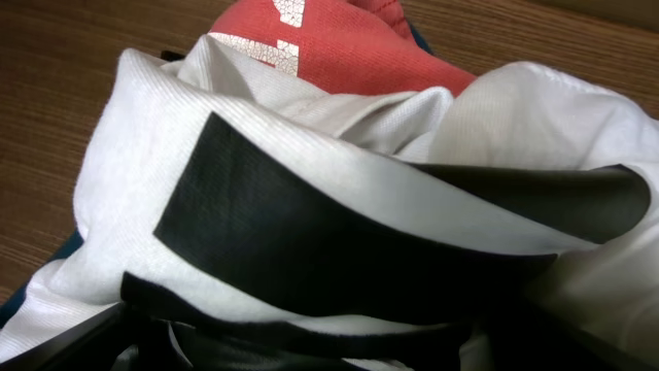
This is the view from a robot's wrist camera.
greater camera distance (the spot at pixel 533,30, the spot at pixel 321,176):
spot at pixel 533,30
